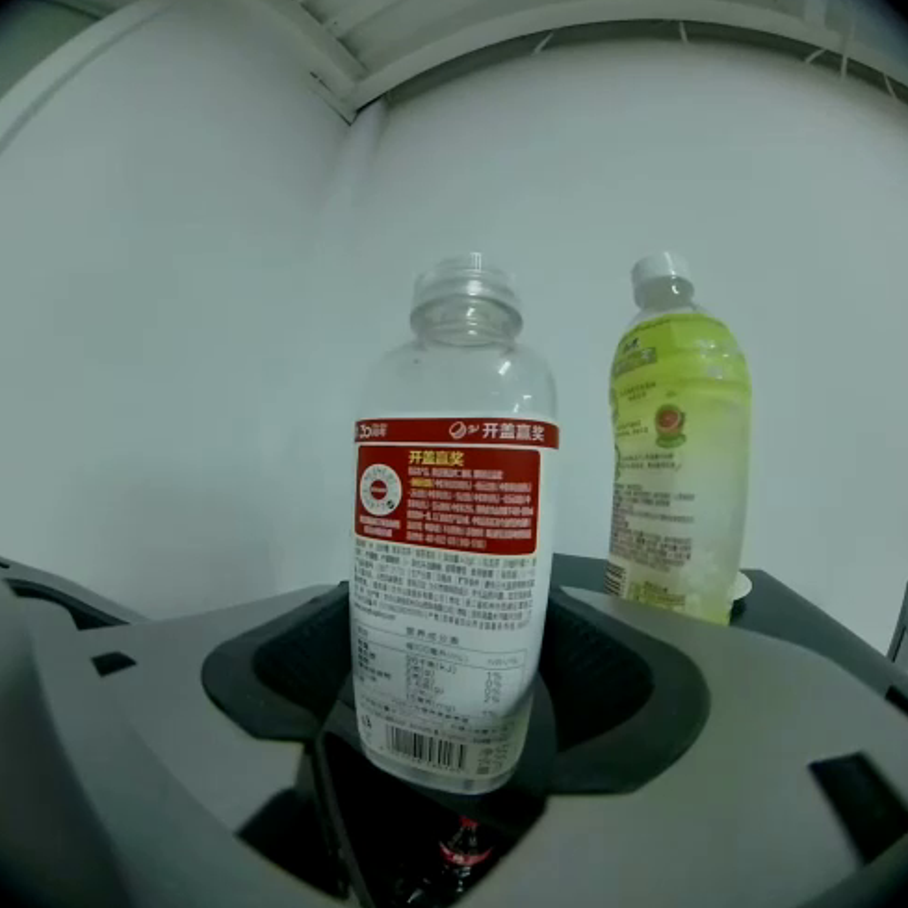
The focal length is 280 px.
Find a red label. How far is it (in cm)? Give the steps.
Pixel: (442, 492)
Opposite edges: (359, 482), (539, 489)
Size in pixels = √((539 - 359)² + (489 - 482)²) = 180 px
True size ≈ 4.5 cm
Depth = focal length · true size / size in pixels = 280 · 4.5 / 180 = 7.0 cm
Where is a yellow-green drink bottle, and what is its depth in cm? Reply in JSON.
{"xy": [682, 376], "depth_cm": 8.4}
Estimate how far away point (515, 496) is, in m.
0.062
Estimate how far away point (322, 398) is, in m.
0.670
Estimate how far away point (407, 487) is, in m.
0.068
